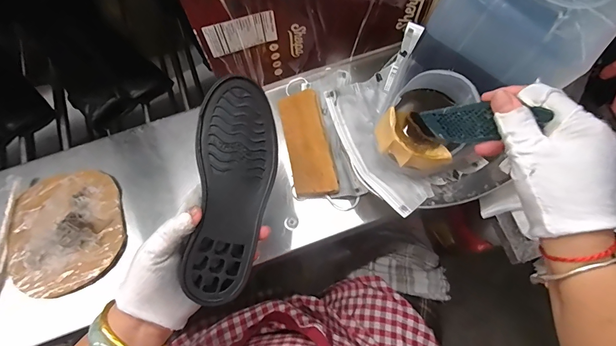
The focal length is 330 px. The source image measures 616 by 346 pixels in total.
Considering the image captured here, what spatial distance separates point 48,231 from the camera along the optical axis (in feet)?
1.37

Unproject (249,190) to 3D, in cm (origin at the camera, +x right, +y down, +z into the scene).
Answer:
(-5.6, 1.7, 31.9)

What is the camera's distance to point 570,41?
25.5 centimetres

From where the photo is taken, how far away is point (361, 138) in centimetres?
39.4

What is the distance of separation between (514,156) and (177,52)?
0.62m

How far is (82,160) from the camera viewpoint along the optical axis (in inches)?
18.66

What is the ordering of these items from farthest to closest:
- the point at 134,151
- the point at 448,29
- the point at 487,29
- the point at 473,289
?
the point at 473,289
the point at 134,151
the point at 448,29
the point at 487,29

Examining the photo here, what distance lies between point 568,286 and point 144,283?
1.026 feet

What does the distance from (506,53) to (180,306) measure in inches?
14.27

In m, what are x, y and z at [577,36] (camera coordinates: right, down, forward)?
(0.207, -0.105, 0.256)

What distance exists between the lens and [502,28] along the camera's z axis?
27.6 cm

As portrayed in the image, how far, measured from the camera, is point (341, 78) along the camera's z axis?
436 mm

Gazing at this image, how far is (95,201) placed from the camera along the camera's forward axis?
0.44 m

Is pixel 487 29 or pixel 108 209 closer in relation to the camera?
pixel 487 29

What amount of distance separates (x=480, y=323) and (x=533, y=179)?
1027mm

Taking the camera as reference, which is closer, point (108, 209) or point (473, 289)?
point (108, 209)

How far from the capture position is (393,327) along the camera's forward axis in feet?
1.52

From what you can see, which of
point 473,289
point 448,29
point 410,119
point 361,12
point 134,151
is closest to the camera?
point 448,29

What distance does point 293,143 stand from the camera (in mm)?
442

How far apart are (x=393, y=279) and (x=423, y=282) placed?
4.8cm

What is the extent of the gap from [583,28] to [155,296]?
0.41m

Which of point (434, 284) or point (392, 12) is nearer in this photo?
point (392, 12)

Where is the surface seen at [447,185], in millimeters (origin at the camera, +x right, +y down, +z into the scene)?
(160, 14, 382)
